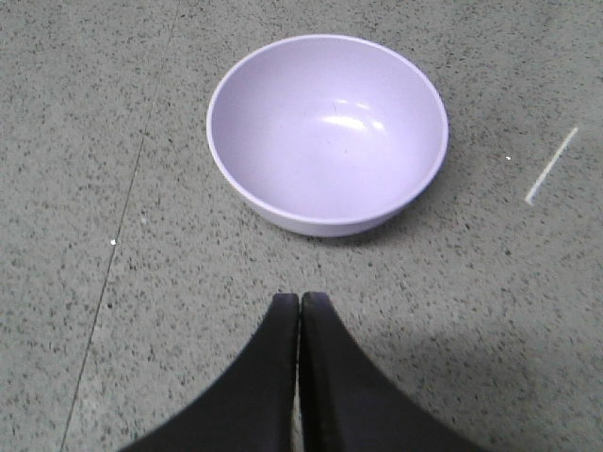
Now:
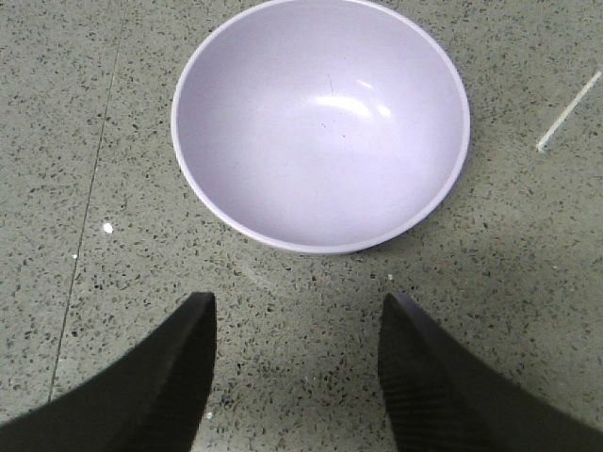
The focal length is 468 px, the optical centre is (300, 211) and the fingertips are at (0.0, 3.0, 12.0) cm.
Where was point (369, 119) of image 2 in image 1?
[367, 137]
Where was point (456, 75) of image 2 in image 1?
[440, 102]
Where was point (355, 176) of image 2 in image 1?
[354, 181]
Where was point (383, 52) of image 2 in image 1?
[380, 82]
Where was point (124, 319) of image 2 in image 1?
[154, 295]
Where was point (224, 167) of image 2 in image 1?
[246, 167]
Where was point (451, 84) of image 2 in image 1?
[434, 108]
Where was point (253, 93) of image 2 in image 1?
[271, 113]
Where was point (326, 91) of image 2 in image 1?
[331, 114]
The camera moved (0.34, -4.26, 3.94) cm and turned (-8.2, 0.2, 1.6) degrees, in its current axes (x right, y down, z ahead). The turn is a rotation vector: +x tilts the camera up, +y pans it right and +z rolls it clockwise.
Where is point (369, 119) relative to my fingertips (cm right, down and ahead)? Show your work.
Match in image 1: (367, 137)
Lens distortion: small
Without the rotation = (367, 137) rotated by (8.2, -0.2, -1.6) degrees = (364, 64)
Shift in y = 64 - 119 = -55 px
Pixels from centre = 64 - 211 = -147 px
Depth = (focal length * move down - pixels from centre * move ahead) / shift = (468 * (-4.26) - (-147) * 3.94) / (-55) = (-1993.68 - (-579.18)) / (-55) = -1414.5 / (-55) = 25.7 cm
Right of the camera = (x - centre x) * depth / focal length = (369 - 300) * 25.7 / 468 = 3.8 cm
Down from the camera = (y - centre y) * depth / focal length = (119 - 211) * 25.7 / 468 = -5.1 cm
From the fingertips = (right, down, depth) - fingertips = (3.8, -5.1, 25.7) - (0.0, 3.0, 12.0) = (3.8, -8.1, 13.7) cm
Between the fingers? no
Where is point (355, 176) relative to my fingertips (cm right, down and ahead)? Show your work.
Match in image 1: (354, 181)
Lens distortion: small
Without the rotation = (354, 181) rotated by (8.2, -0.2, -1.6) degrees = (352, 111)
Shift in y = 111 - 176 = -65 px
Pixels from centre = 111 - 211 = -100 px
Depth = (focal length * move down - pixels from centre * move ahead) / shift = (468 * (-4.26) - (-100) * 3.94) / (-65) = (-1993.68 - (-394)) / (-65) = -1599.68 / (-65) = 24.6 cm
Right of the camera = (x - centre x) * depth / focal length = (355 - 300) * 24.6 / 468 = 2.9 cm
Down from the camera = (y - centre y) * depth / focal length = (176 - 211) * 24.6 / 468 = -1.8 cm
From the fingertips = (right, down, depth) - fingertips = (2.9, -1.8, 24.6) - (0.0, 3.0, 12.0) = (2.9, -4.8, 12.6) cm
Between the fingers? no
